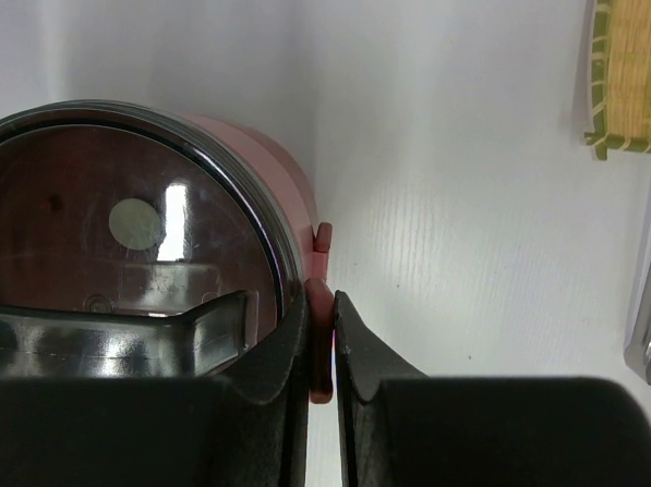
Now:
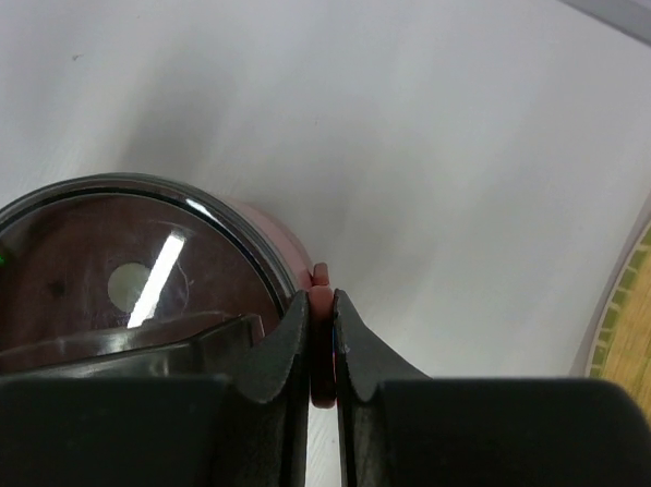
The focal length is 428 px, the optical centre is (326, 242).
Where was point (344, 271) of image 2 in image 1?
[301, 90]
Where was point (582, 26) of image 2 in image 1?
out of view
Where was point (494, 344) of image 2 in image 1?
[483, 106]
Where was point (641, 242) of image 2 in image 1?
out of view
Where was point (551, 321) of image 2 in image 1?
[536, 57]
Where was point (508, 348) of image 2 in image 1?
[499, 103]
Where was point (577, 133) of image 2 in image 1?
out of view
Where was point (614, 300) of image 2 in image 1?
[600, 1]
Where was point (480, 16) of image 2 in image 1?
out of view
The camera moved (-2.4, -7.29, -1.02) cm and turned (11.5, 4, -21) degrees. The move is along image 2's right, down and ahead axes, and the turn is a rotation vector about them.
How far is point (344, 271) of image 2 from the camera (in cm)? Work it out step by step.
Match in image 1: (301, 90)
Lens distortion: small
Corrected for the turn = (301, 90) rotated by (-11.5, -4, 21) degrees = (312, 175)
Parallax in y = 175 - 271 = -96 px
Pixels from centre = 175 - 242 = -67 px
Depth = (focal length * move down - pixels from centre * move ahead) / parallax = (428 * (-7.29) - (-67) * (-1.02)) / (-96) = (-3120.12 - 68.34) / (-96) = -3188.46 / (-96) = 33.2 cm
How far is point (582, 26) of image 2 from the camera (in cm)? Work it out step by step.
Match in image 1: out of view, so can't triangulate
Depth by eye: about 32.5 cm
